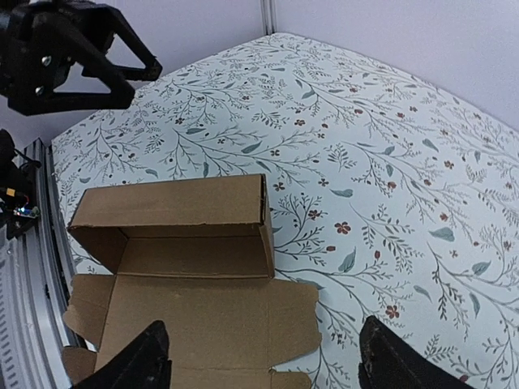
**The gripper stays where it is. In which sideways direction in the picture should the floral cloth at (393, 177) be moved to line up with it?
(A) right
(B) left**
B

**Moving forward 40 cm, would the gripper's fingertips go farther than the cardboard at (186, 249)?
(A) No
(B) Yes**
B

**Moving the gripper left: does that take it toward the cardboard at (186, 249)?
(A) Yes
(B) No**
A

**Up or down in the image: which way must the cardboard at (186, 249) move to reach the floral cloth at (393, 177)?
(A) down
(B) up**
B

